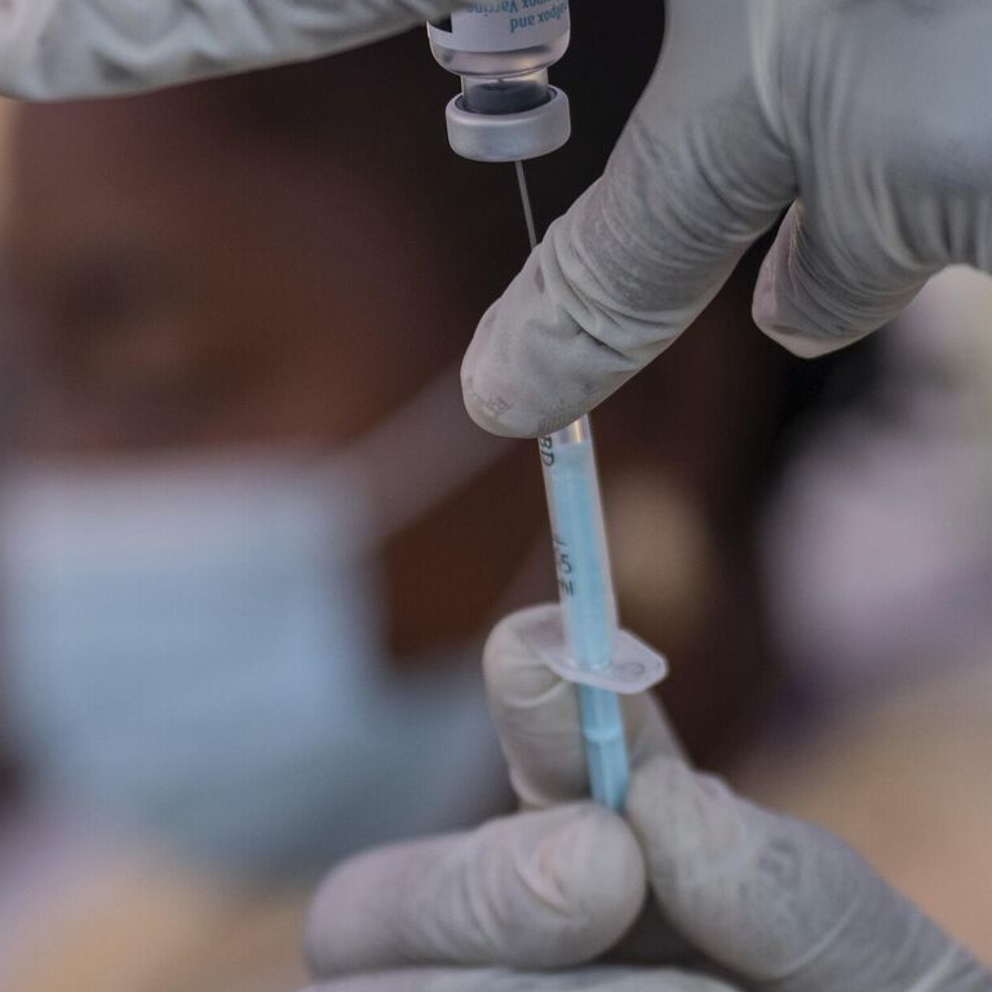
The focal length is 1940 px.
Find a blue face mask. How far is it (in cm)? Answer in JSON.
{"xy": [230, 651], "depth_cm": 49.2}
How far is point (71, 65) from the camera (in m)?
0.258
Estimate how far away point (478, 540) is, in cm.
51.8
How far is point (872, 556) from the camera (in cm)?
54.6
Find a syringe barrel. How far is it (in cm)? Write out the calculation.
Pixel: (585, 601)
Endpoints: (566, 433), (610, 805)
Apparent span = sqrt((610 - 566)**2 + (805 - 433)**2) = 375 px
Actual span ~ 6.4 cm
Distance = focal length * actual span / apparent span = 1940 * 6.4 / 375 = 33.1 cm
